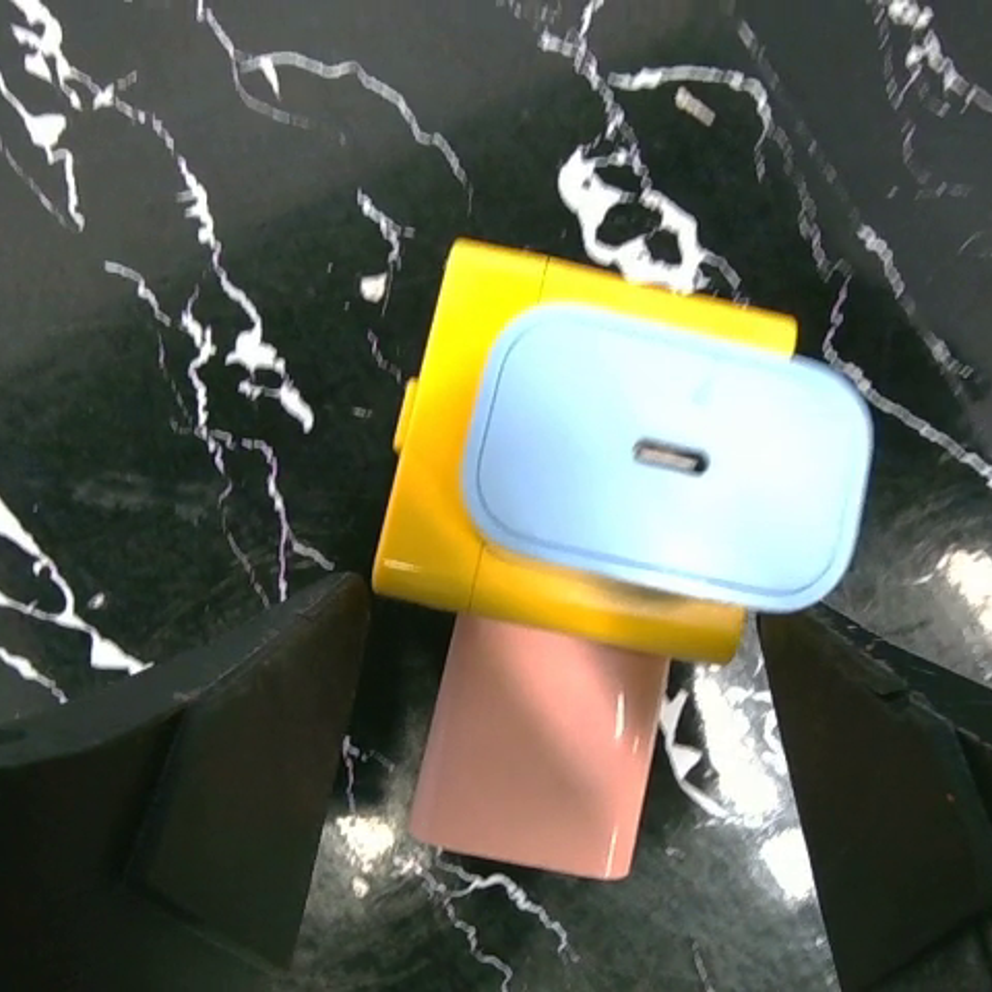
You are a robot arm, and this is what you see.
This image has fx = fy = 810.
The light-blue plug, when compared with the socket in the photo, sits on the right.
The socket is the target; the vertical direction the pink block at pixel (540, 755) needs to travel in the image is up.
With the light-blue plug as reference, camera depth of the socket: farther.
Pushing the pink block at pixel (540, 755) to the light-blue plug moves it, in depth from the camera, closer
